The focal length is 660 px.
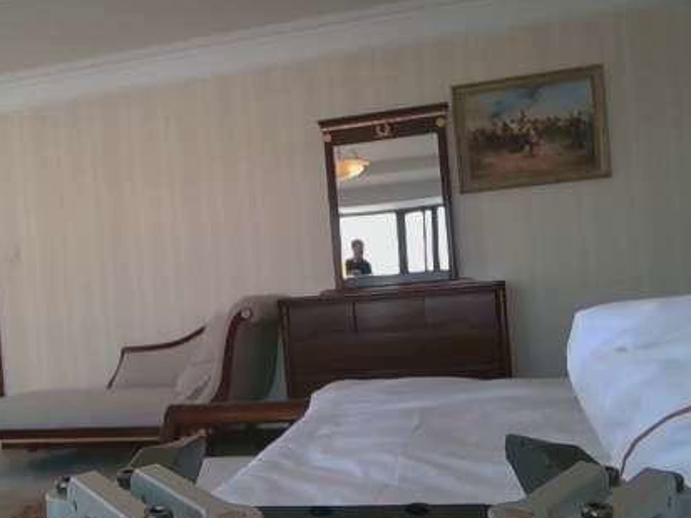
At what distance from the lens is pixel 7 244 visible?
4260mm

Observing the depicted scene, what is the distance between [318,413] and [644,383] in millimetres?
978

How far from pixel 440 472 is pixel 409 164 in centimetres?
295.0

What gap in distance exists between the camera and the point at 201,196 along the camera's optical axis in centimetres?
402.3

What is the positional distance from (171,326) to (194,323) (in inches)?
6.20

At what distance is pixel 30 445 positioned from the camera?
4.072 m

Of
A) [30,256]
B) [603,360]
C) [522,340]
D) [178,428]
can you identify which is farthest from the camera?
[30,256]

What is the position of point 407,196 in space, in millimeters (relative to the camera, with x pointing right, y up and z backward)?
(343, 351, -3759)

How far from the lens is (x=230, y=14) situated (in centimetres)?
369.2

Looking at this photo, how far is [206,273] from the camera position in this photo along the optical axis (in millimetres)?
4002

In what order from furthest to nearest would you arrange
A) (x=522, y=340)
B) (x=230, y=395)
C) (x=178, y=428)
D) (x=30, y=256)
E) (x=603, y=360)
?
(x=30, y=256) → (x=522, y=340) → (x=230, y=395) → (x=178, y=428) → (x=603, y=360)

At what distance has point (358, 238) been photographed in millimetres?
3799

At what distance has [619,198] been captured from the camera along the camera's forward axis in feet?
11.771

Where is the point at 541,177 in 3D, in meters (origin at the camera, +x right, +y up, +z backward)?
(1.062, 0.439, -3.660)

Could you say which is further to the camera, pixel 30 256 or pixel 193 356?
pixel 30 256

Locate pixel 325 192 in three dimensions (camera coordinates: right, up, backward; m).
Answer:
(-0.123, 0.384, -3.882)

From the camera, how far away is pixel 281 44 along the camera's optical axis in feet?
12.971

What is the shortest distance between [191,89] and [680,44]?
2.735m

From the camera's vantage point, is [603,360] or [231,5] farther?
[231,5]

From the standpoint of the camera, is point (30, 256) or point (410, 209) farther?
point (30, 256)

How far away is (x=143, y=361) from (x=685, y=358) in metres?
3.713

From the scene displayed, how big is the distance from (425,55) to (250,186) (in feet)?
4.126

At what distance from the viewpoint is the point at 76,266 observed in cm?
416.4
